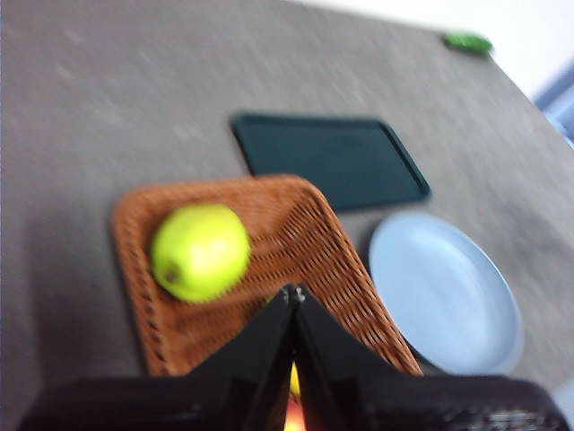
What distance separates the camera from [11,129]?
0.385 meters

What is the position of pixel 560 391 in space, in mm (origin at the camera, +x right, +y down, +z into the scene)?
(308, 203, 470)

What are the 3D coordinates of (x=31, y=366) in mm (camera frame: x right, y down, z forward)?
(-182, 104, 283)

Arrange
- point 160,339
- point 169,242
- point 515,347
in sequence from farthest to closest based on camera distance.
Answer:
point 515,347 > point 169,242 > point 160,339

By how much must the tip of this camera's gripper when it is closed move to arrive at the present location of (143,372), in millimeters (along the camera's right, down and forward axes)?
(-114, 88, 186)

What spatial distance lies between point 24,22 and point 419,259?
0.544 m

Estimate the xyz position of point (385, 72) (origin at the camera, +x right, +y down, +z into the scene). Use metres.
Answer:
(0.171, -0.270, 0.767)

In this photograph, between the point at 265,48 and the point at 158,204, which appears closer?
the point at 158,204

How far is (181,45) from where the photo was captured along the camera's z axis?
1.851 ft

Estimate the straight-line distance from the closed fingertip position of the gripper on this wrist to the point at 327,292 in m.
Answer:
0.265

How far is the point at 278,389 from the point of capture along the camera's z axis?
100 mm

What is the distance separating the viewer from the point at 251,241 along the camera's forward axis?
15.95 inches

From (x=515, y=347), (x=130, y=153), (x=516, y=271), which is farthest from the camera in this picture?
(x=516, y=271)

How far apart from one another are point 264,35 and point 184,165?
0.339 meters

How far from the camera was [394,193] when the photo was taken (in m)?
0.554

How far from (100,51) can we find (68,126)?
0.444 feet

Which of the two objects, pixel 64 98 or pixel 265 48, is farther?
pixel 265 48

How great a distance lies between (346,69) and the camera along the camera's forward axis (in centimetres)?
71.4

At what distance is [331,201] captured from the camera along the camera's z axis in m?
0.495

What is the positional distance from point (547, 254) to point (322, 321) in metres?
0.647

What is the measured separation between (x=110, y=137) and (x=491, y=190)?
1.864ft

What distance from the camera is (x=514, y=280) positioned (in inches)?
21.88

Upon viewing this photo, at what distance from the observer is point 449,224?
570 millimetres

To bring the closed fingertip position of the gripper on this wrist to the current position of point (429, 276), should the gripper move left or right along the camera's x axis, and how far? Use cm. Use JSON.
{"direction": "right", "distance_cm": 16.2}

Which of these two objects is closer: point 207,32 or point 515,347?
point 515,347

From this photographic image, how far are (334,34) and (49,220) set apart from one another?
622 mm

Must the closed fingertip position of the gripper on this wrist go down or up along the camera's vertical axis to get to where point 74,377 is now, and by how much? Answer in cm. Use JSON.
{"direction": "down", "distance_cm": 8.5}
